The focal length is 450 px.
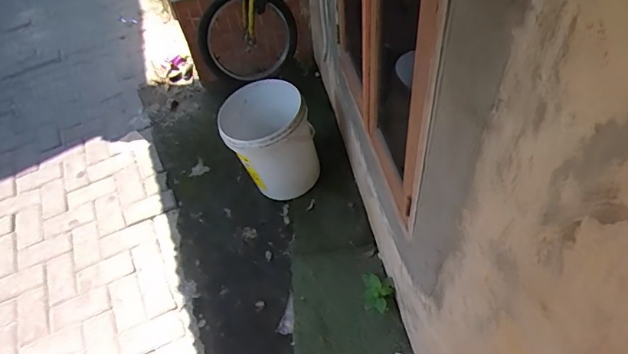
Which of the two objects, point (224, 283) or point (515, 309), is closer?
point (515, 309)

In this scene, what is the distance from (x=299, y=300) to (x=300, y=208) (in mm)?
394

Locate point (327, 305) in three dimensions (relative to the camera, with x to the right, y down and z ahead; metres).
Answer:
(0.046, 0.440, 1.539)

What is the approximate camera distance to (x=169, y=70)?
8.594 ft

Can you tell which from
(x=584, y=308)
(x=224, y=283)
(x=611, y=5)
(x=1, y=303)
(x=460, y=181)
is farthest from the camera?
(x=1, y=303)

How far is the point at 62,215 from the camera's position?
96.43 inches

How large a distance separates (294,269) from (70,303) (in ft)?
3.45

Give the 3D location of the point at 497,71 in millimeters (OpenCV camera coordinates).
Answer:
(223, -128, 544)

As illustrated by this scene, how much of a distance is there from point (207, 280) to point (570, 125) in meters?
1.54

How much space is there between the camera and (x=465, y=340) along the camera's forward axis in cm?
87.5

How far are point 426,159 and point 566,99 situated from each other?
0.44 meters

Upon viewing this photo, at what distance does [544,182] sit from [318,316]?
45.73 inches

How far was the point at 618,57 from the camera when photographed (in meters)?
0.35

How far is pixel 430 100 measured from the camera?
78.0cm

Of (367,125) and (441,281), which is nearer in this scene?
(441,281)

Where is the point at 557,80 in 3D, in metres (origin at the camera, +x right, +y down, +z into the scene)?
(0.234, -0.092, 0.431)

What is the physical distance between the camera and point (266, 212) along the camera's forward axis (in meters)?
1.87

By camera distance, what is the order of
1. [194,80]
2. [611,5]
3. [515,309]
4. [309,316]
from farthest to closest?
[194,80] → [309,316] → [515,309] → [611,5]

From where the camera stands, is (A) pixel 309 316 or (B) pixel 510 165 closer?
(B) pixel 510 165

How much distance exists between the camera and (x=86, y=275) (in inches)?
80.98

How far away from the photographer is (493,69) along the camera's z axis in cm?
55.3

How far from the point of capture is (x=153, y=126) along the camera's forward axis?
7.971ft

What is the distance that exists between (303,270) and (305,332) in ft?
0.77
